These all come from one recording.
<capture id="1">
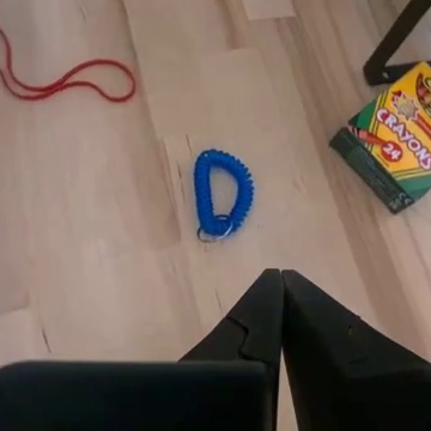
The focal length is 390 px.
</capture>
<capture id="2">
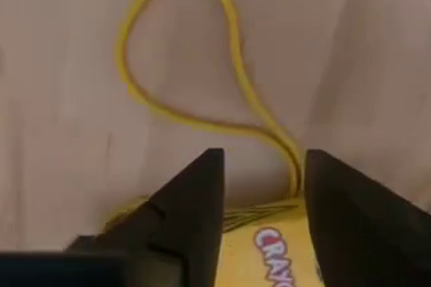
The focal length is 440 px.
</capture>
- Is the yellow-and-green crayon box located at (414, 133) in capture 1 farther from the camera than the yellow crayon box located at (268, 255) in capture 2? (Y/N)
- Y
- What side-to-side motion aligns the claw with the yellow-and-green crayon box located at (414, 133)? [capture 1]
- 10.6 centimetres to the right
